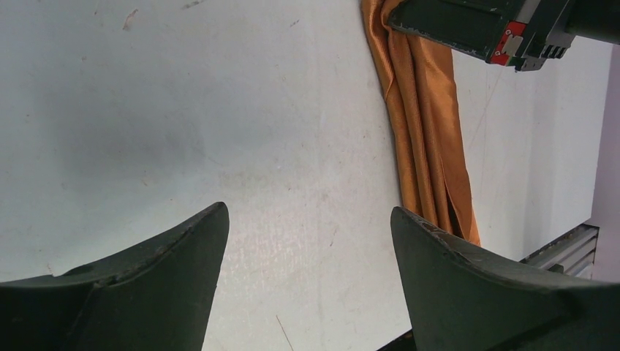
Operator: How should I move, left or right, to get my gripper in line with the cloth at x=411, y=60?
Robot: Right.
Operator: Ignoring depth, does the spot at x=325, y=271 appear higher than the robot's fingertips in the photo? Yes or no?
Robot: No.
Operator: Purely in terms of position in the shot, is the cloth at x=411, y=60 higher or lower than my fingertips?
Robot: Higher.
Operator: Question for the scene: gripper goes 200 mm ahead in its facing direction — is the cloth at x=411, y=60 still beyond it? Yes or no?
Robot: No.
